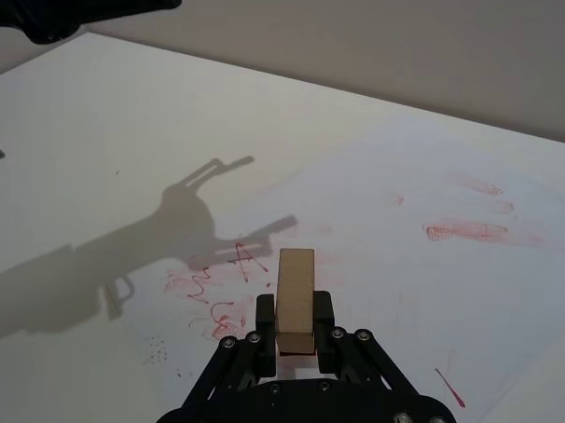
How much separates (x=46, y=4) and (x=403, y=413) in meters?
0.172

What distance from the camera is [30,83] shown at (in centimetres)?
50.4

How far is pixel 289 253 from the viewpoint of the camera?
0.590ft

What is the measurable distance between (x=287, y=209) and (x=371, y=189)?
69 mm

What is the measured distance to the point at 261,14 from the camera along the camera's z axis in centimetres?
39.5

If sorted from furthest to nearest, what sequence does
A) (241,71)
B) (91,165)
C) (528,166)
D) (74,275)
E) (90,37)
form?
(90,37)
(241,71)
(91,165)
(528,166)
(74,275)

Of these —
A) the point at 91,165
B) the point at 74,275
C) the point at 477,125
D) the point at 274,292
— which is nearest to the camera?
the point at 274,292

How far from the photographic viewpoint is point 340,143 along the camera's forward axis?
1.104ft

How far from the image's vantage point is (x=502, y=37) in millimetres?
279

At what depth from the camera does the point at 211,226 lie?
11.27 inches

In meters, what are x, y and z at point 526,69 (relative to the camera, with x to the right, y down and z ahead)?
(0.192, -0.112, 0.286)

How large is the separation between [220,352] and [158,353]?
0.102 metres

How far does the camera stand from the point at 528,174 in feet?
0.930

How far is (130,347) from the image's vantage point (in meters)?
0.227

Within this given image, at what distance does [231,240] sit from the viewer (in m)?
0.275

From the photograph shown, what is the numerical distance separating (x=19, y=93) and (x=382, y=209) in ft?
1.641

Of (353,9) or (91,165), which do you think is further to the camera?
(91,165)

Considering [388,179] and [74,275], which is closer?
[74,275]

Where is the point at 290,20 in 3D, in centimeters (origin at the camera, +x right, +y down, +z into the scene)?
(0.8, -19.9, 38.0)

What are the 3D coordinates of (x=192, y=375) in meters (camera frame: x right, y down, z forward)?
(-0.052, 0.094, 0.211)

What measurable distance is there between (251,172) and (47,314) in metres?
0.186

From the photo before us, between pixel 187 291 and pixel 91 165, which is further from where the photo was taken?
pixel 91 165

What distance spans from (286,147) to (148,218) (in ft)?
0.450
